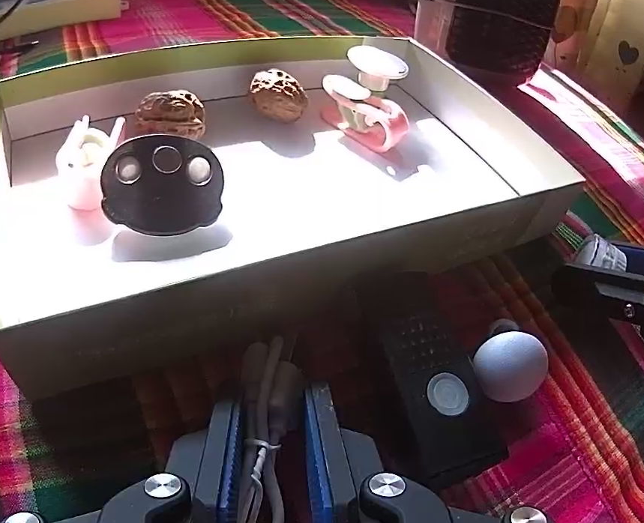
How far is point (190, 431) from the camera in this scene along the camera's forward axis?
12.0cm

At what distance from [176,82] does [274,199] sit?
89 millimetres

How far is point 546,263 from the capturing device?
0.20 m

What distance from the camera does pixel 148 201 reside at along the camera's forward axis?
15.9 centimetres

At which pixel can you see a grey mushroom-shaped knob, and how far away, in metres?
[508,366], 0.134 metres

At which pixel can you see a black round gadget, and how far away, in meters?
[163,186], 0.162 meters

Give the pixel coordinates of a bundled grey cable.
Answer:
(265,429)

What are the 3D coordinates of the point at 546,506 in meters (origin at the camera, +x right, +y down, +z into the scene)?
(0.076, 0.078, 0.123)

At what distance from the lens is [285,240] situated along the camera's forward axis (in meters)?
0.18

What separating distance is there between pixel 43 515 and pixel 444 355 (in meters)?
0.12

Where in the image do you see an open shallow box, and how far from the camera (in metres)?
(272, 264), 0.123 metres

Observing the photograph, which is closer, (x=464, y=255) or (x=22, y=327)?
(x=22, y=327)

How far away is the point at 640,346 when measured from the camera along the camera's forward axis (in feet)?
0.59

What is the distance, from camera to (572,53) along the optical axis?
18.40 inches

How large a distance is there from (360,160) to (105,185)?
0.395ft

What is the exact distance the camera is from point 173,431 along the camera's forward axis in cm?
11.8

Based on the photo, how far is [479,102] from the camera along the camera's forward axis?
0.784 ft

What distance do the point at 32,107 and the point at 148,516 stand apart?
200 millimetres

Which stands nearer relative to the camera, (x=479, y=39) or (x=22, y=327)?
(x=22, y=327)

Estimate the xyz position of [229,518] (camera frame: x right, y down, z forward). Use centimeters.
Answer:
(-1.5, 4.5, 7.1)

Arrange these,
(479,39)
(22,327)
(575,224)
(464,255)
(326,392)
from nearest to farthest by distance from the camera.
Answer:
(22,327)
(326,392)
(464,255)
(575,224)
(479,39)
